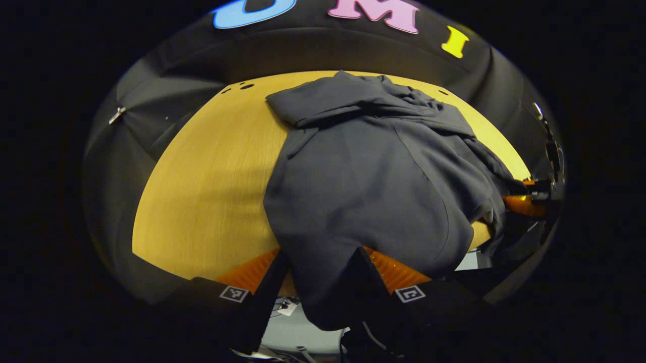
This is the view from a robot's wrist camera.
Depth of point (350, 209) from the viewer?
17.1 centimeters.
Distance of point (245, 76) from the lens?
46.8 centimeters.
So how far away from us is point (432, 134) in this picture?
21.7 centimeters.
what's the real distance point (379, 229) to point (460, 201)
13.6 centimeters.
